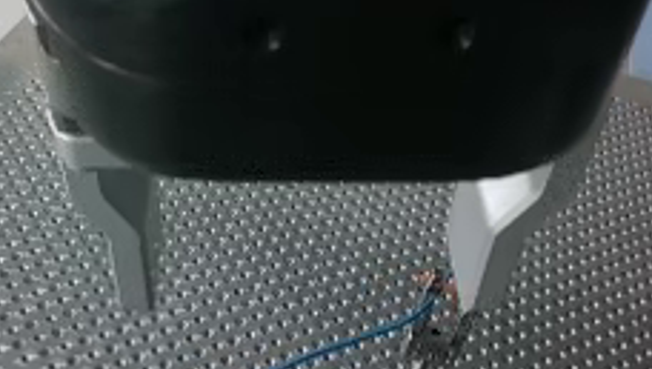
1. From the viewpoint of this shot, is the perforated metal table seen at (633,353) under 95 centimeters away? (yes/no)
yes
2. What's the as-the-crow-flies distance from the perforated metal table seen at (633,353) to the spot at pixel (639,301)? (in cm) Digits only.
6.5
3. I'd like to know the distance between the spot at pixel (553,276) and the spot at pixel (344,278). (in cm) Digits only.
18.6
